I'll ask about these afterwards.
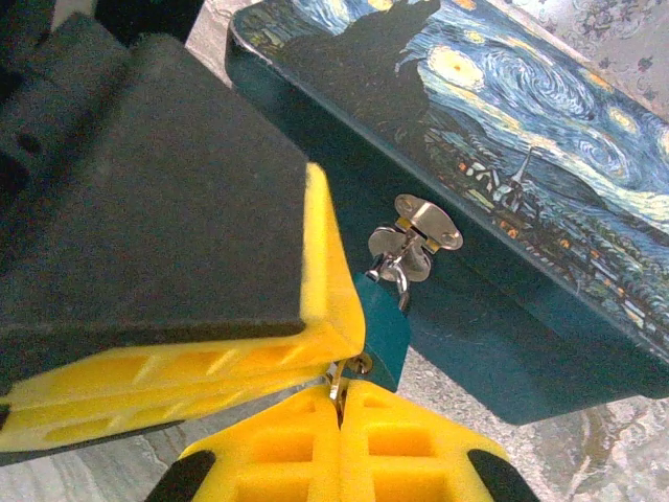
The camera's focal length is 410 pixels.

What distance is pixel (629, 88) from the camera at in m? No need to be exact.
Approximately 0.37 m.

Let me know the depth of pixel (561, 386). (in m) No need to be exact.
Approximately 0.13 m.

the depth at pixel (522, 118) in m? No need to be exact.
Approximately 0.13 m.

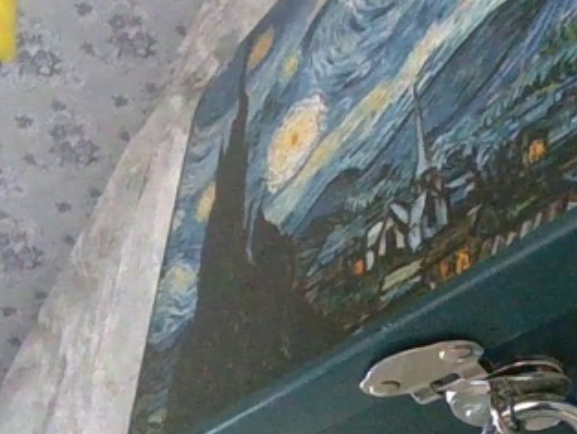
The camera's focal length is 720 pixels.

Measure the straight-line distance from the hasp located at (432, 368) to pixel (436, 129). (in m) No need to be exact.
Approximately 0.04 m.

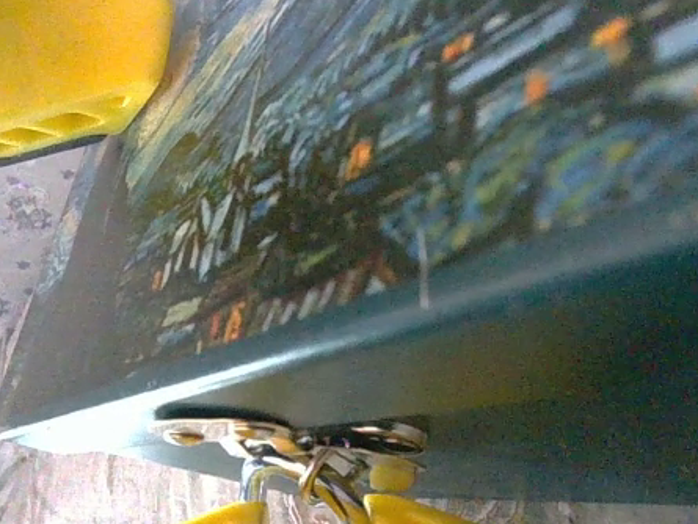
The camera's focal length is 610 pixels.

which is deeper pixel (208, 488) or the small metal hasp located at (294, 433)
Pixel (208, 488).

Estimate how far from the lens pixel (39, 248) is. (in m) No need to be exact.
Approximately 0.64 m.

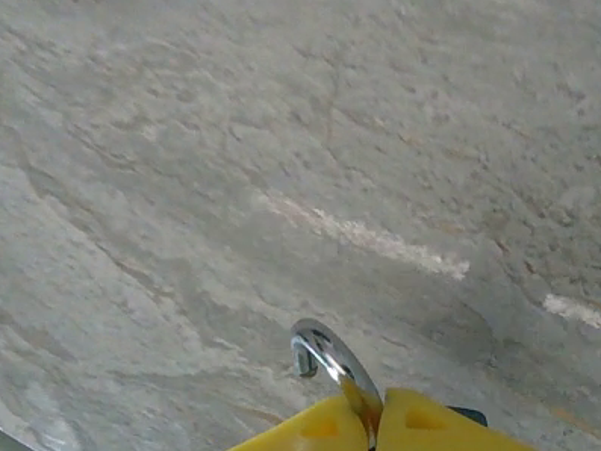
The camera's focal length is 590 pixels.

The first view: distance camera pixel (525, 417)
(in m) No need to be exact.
Approximately 0.15 m.

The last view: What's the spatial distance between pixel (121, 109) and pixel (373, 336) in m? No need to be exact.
Approximately 0.09 m.

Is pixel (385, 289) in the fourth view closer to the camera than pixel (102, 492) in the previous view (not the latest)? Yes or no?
Yes.

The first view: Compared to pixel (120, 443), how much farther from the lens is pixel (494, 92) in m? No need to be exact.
Approximately 0.02 m.

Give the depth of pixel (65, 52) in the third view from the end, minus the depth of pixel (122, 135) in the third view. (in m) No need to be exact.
0.54 m.

